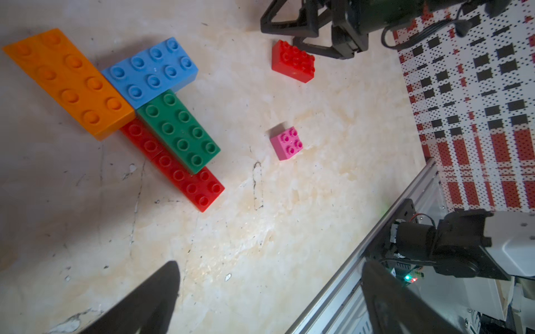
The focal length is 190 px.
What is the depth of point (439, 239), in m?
0.297
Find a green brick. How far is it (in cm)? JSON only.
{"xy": [164, 114], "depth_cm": 15.3}
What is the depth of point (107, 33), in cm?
16.9
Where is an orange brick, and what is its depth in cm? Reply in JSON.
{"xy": [77, 96], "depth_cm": 12.6}
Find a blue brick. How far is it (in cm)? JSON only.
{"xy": [162, 68], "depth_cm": 15.6}
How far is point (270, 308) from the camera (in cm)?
23.2
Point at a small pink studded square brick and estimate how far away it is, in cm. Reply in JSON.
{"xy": [287, 144], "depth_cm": 24.2}
